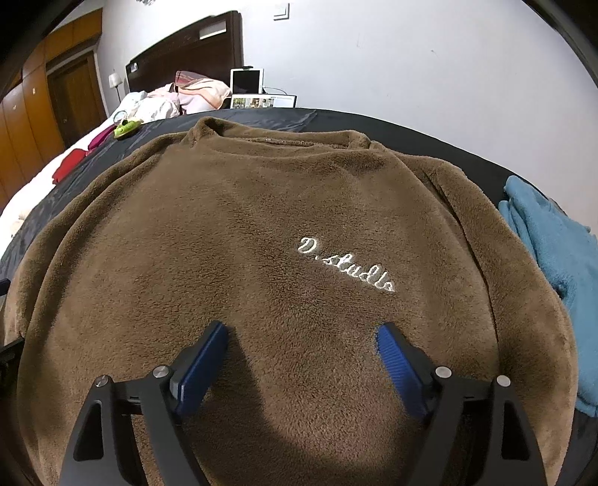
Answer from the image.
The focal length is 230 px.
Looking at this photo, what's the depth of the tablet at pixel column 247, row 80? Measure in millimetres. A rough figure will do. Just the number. 719
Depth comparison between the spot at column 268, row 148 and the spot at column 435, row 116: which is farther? spot at column 435, row 116
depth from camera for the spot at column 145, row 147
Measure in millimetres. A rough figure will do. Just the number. 226
